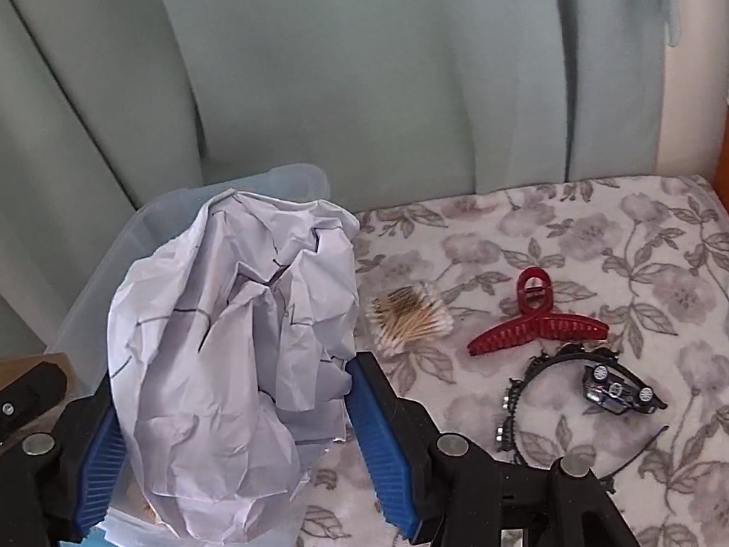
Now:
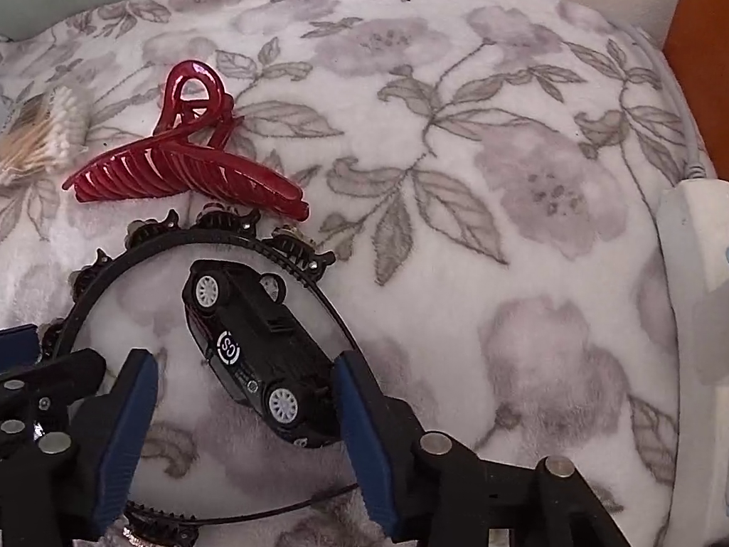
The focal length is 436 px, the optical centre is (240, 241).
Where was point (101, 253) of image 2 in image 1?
[513, 380]
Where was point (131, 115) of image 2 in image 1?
[469, 298]
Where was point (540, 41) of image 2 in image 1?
[659, 213]
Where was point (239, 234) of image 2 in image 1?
[580, 353]
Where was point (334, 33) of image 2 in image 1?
[564, 232]
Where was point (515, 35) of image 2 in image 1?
[647, 213]
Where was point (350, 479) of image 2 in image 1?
[654, 432]
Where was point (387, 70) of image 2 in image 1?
[600, 253]
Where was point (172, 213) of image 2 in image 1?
[542, 350]
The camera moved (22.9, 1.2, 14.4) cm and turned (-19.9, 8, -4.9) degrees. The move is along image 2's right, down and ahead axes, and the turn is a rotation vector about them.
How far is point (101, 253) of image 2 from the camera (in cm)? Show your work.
Match in image 1: (513, 380)
Lens distortion: too large to triangulate
Depth by eye ≈ 18.8 cm
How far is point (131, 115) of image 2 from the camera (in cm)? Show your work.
Match in image 1: (469, 298)
Lens distortion: too large to triangulate
Depth by eye ≈ 25.0 cm
